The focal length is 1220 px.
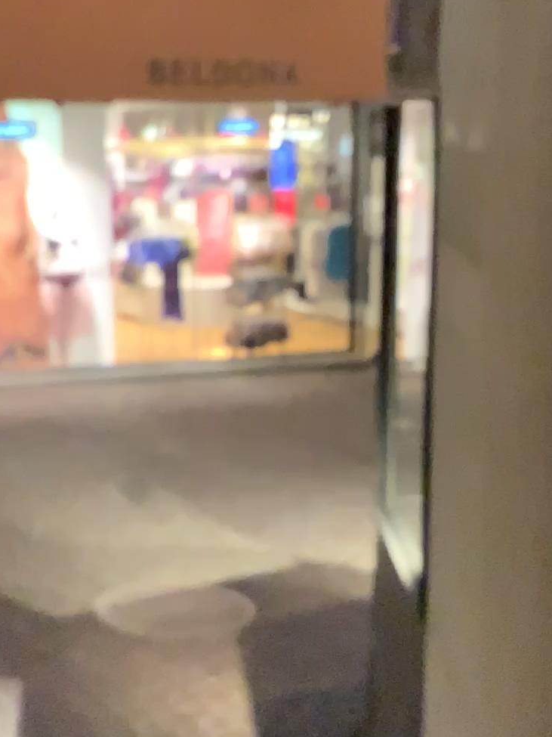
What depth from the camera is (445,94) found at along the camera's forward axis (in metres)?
2.72

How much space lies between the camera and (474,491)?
2.68 m

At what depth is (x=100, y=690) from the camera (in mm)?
4621

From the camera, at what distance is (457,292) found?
2.81 metres

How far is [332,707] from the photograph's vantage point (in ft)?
14.9

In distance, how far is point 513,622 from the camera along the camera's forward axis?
7.85 feet

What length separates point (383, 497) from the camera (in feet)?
13.6

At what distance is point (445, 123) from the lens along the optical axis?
2.75 m

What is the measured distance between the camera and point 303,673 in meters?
4.89
